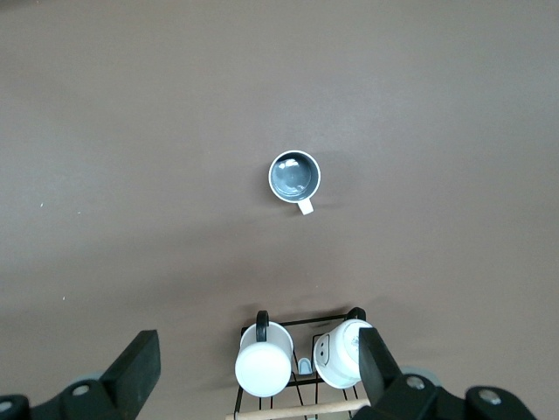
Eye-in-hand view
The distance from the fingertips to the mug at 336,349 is 38.5 centimetres.
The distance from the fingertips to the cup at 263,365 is 38.7 centimetres.
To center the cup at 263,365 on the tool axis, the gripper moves 1.4 centimetres left and 21.2 centimetres down.
